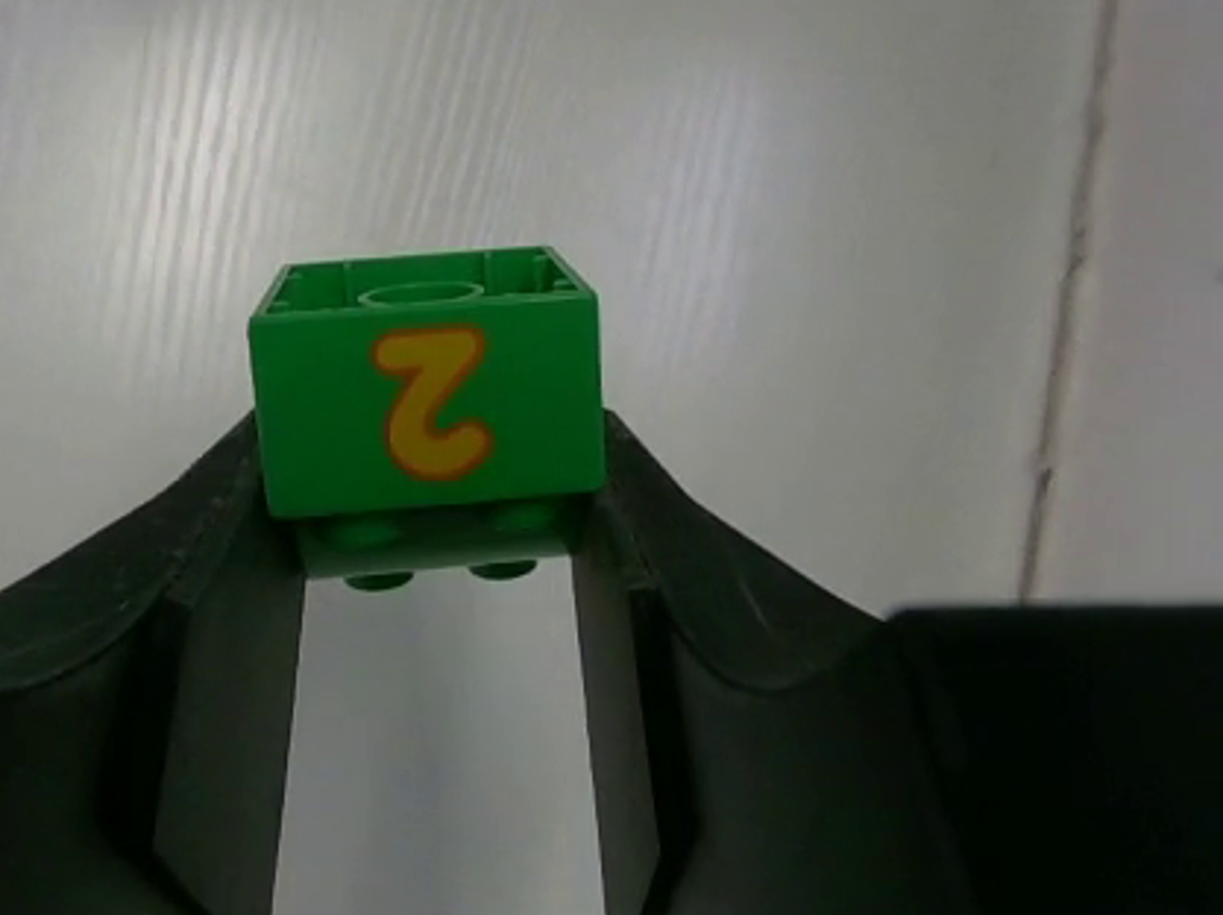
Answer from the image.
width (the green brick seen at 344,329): 1.2 in.
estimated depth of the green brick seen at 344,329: 4.1 in.
